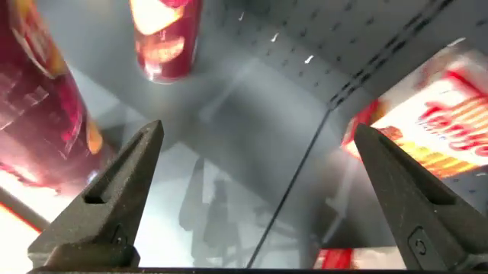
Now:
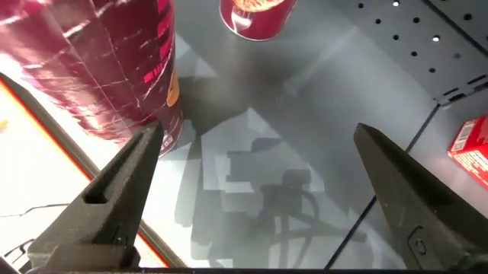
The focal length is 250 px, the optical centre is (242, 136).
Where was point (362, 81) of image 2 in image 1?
[266, 101]
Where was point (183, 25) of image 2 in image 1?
[106, 82]
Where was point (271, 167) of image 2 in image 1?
[198, 183]
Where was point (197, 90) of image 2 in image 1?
[125, 133]
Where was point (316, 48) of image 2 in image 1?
[224, 81]
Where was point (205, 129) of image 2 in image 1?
hidden
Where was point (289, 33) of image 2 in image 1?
[200, 73]
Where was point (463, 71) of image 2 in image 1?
[336, 81]
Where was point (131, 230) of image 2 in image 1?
on the gripper
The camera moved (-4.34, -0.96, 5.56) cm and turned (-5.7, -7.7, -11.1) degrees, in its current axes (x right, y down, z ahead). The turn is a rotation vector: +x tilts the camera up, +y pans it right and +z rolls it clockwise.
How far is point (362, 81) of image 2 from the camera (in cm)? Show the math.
Same point in image 1: (266, 101)
Lens distortion: small
With the camera's turn undone = (266, 101) rotated by (5.7, 7.7, 11.1) degrees = (310, 83)
Parallax in x = 310 − 362 = -52 px
Pixels from centre = 310 − 242 = 68 px
Depth = (focal length × move right − pixels from centre × move ahead) ÷ parallax = (250 × (-4.34) − 68 × 5.56) ÷ (-52) = (-1085 − 378.08) ÷ (-52) = -1463.08 ÷ (-52) = 28.1 cm
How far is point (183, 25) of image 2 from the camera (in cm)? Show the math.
Same point in image 1: (106, 82)
Lens distortion: small
With the camera's turn undone = (106, 82) rotated by (5.7, 7.7, 11.1) degrees = (158, 38)
Parallax in x = 158 − 183 = -25 px
Pixels from centre = 158 − 242 = -84 px
Depth = (focal length × move right − pixels from centre × move ahead) ÷ parallax = (250 × (-4.34) − (-84) × 5.56) ÷ (-25) = (-1085 − (-467.04)) ÷ (-25) = -617.96 ÷ (-25) = 24.7 cm
